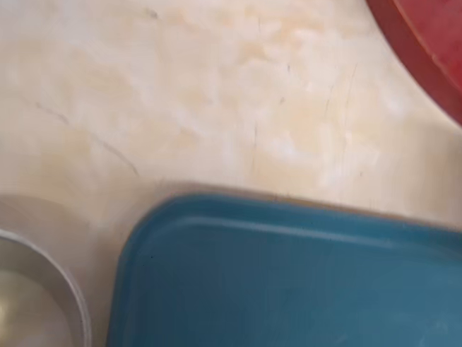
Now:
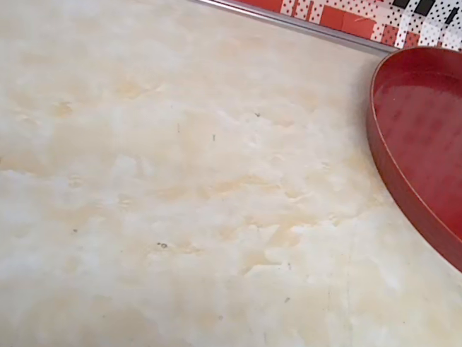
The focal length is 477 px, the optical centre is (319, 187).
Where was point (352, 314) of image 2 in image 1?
[348, 128]
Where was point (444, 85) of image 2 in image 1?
out of view
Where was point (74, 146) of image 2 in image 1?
out of view
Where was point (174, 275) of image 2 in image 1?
[164, 48]
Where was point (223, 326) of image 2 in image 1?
[212, 111]
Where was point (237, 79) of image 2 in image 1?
out of view
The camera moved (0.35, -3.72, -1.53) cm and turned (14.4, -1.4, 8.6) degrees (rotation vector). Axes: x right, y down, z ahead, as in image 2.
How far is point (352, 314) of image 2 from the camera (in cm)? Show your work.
Same point in image 1: (348, 128)
Lens distortion: small, but non-square pixels can throw off triangulation
Depth by eye: about 28.8 cm
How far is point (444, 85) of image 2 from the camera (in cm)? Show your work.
Same point in image 1: out of view, so can't triangulate
Depth by eye: about 51.0 cm
